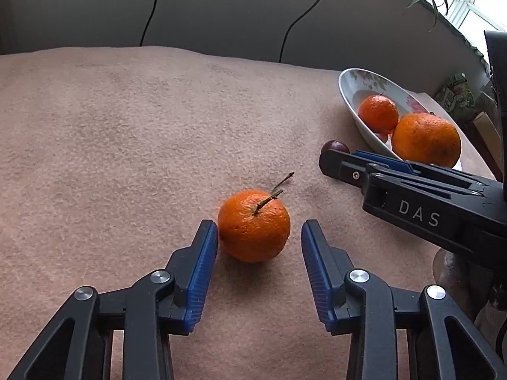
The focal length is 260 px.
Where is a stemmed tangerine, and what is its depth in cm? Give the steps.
Location: (254, 226)
Edges: (218, 214), (290, 218)
Span in pixels = √((290 − 218)² + (218 − 214)²) = 72 px
Real span ≈ 3.5 cm
Depth = focal length × real span / span in pixels = 260 × 3.5 / 72 = 12.6 cm
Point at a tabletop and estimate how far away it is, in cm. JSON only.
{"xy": [94, 152], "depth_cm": 14.1}
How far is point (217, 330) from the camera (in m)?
0.10
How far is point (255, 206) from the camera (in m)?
0.12
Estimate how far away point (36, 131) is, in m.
0.13
